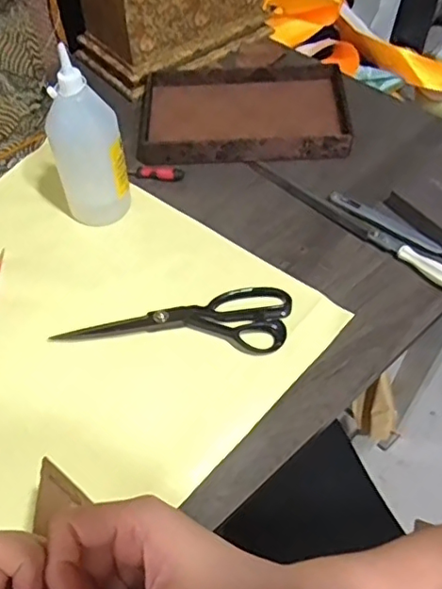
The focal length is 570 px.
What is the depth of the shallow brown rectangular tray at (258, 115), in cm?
76.5
